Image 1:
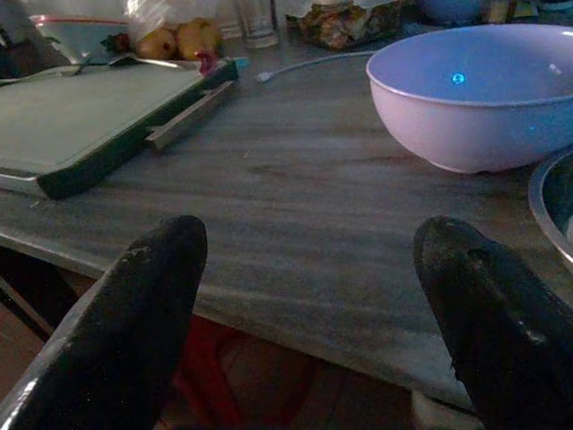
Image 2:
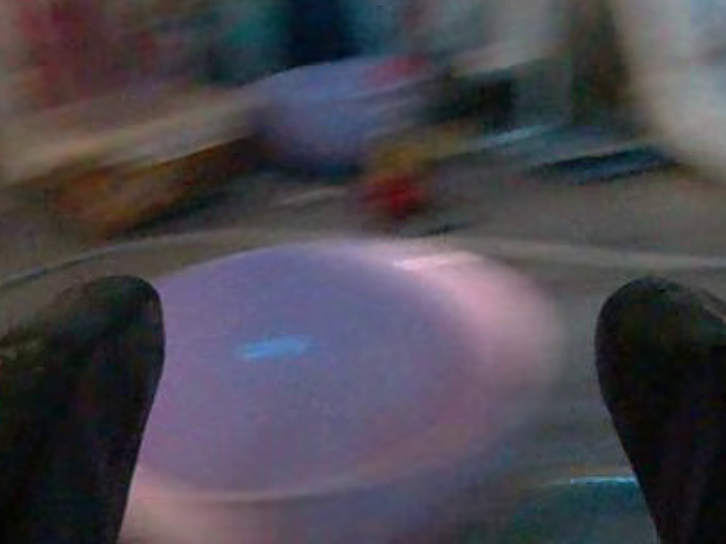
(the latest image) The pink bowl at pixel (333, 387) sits 285mm from the camera.
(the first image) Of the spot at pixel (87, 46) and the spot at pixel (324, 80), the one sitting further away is the spot at pixel (87, 46).
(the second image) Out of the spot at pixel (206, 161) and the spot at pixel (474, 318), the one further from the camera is the spot at pixel (206, 161).
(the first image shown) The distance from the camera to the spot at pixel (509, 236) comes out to 175mm.
